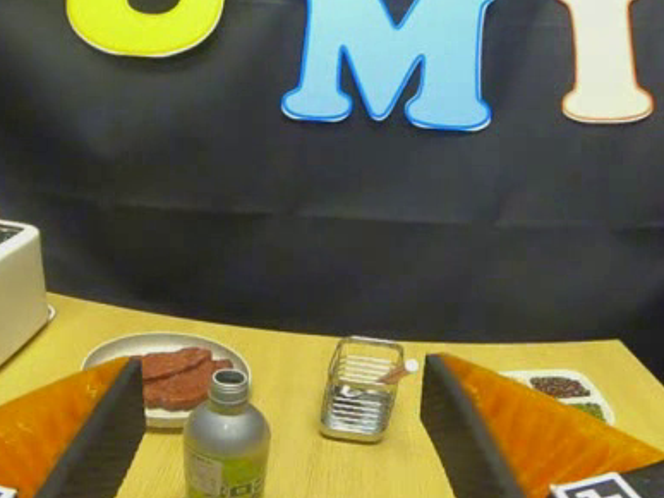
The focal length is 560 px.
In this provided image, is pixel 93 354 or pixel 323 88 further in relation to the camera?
pixel 323 88

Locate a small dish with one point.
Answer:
(568, 390)

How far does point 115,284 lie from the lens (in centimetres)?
92.4

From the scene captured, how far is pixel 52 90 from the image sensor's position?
83.0 cm

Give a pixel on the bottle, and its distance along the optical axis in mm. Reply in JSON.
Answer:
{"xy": [227, 454], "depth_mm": 349}

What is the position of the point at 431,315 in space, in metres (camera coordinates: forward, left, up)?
(0.895, -0.160, -0.126)

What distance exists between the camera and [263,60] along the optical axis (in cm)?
80.2

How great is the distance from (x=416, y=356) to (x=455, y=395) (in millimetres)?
645

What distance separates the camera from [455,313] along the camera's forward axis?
891 millimetres

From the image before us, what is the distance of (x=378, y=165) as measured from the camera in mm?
836

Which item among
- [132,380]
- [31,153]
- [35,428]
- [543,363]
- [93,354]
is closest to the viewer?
[35,428]

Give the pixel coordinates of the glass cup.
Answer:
[362,390]

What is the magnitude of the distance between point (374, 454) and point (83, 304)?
530 mm

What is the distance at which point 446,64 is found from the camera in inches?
31.00

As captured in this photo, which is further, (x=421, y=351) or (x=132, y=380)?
(x=421, y=351)

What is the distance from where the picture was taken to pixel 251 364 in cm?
70.4

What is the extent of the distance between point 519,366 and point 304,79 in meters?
0.570

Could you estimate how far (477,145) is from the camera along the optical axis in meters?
0.817

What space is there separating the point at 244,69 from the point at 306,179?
217mm

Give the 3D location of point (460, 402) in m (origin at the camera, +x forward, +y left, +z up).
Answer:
(0.125, -0.030, -0.042)
